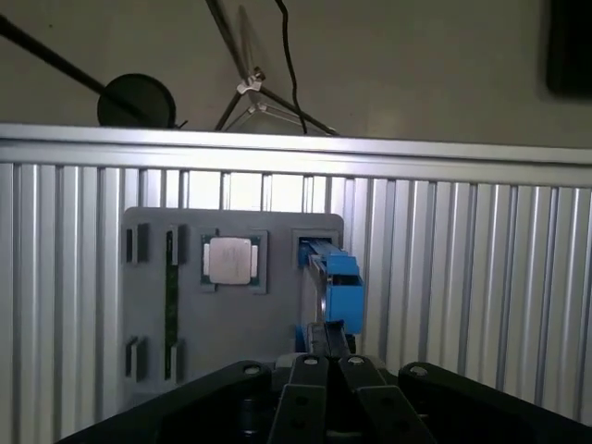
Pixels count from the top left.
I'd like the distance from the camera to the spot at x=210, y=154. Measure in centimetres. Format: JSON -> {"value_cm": 34.9}
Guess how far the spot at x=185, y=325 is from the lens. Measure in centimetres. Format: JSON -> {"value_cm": 34.5}
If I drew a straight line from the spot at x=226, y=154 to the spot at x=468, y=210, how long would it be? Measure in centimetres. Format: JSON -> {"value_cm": 24.1}
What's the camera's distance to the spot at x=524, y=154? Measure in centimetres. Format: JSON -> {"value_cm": 35.6}
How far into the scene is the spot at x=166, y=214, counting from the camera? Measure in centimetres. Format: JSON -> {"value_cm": 34.5}
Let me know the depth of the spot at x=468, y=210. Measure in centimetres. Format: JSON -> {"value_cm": 35.7}
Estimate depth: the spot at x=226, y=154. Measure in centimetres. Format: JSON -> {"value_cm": 35.0}
